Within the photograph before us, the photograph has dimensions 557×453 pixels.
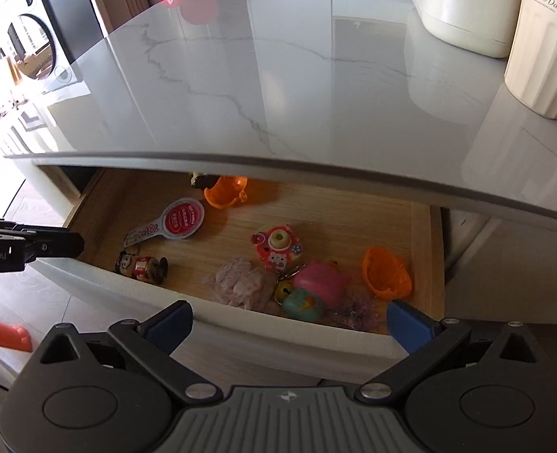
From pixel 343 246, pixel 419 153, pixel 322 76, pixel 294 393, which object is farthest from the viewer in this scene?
pixel 343 246

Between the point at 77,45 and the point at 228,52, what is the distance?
1.56 meters

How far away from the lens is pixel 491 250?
0.18 metres

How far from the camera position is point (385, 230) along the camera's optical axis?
0.31m

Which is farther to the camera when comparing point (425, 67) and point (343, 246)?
point (343, 246)

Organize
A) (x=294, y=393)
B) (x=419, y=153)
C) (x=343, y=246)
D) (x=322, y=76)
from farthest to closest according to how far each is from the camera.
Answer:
(x=343, y=246)
(x=322, y=76)
(x=419, y=153)
(x=294, y=393)

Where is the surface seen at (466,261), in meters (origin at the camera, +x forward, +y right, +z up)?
(0.208, 0.154, -0.028)

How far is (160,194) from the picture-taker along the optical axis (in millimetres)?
378

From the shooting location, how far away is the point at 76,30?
1.02m

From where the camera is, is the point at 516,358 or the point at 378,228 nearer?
the point at 516,358

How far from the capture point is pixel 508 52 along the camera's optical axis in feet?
0.72

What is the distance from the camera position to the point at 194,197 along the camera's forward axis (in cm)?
36.3

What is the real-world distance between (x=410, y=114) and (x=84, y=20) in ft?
5.33

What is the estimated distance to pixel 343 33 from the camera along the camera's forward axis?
26.8cm

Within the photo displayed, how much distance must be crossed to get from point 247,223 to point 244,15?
29.1 cm

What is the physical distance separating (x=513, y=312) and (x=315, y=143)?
31.0 centimetres

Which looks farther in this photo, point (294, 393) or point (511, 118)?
point (511, 118)

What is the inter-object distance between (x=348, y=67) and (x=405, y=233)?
0.602 feet

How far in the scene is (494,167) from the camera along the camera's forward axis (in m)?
0.15

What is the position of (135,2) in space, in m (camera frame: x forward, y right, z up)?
(1.039, -0.726, 1.123)

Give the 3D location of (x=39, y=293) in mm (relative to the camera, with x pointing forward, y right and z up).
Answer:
(588, -645, -175)

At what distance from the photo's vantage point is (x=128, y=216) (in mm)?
366

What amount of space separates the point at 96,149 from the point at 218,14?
0.30 m
